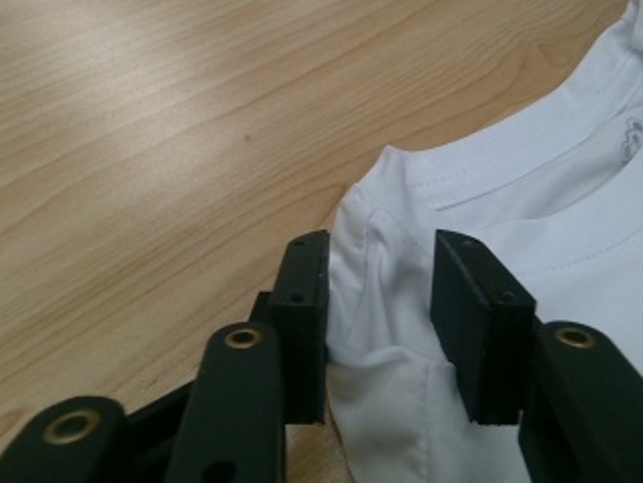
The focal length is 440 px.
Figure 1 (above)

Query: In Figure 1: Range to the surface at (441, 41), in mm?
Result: 170
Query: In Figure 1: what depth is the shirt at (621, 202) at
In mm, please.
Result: 110
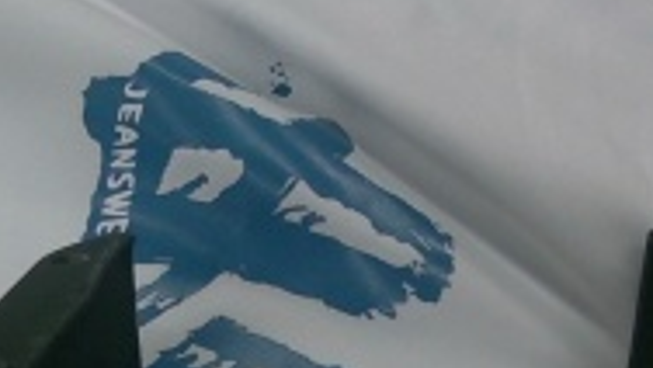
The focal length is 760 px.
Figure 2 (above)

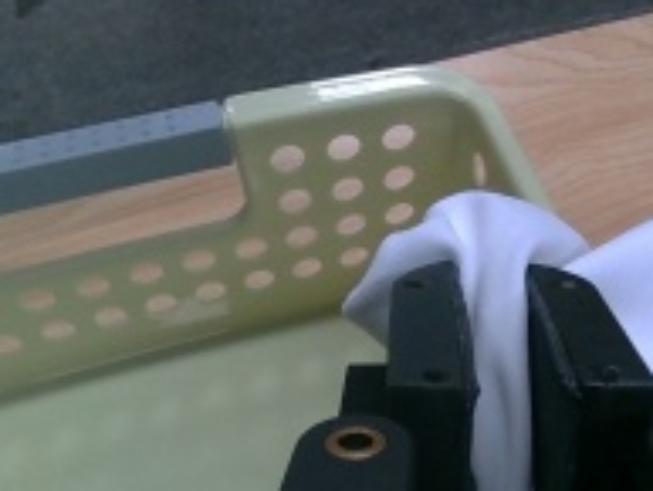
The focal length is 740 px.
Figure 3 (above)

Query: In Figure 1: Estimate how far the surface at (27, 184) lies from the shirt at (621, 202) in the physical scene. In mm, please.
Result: 172
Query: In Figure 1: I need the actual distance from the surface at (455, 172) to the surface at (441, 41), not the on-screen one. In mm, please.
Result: 77
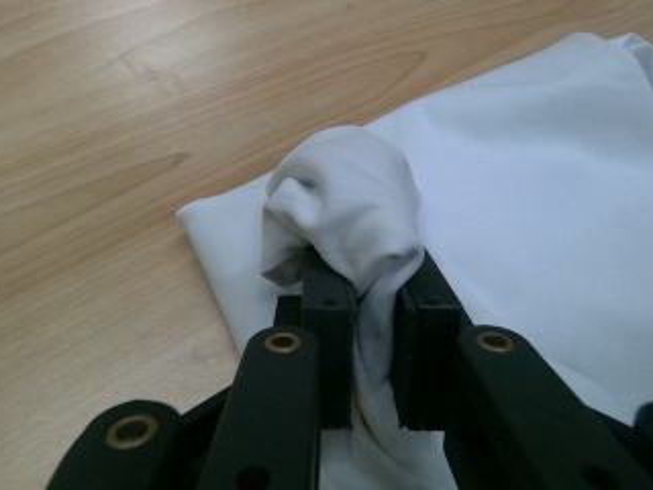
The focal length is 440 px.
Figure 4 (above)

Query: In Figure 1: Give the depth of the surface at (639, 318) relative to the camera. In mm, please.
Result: 90
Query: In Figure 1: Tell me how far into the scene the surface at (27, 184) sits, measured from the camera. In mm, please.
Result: 139
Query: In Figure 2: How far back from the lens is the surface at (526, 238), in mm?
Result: 109
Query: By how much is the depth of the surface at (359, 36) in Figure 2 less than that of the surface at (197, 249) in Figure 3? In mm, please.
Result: 78
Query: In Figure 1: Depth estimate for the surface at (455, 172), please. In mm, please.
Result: 122
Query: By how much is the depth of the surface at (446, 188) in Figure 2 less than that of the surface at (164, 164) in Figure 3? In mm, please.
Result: 74
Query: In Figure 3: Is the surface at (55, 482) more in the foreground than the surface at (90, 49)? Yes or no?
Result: Yes.
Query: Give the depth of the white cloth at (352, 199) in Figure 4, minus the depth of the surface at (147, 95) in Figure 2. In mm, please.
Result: -44
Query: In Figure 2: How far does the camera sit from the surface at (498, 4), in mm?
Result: 142
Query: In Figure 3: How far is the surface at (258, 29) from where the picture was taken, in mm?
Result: 1354
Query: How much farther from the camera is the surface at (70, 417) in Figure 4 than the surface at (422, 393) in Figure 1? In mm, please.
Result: 21
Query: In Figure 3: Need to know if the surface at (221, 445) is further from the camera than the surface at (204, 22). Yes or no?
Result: No.
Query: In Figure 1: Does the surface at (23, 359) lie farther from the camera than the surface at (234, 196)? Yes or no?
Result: No.
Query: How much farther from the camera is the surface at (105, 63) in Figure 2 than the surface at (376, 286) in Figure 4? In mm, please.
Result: 49
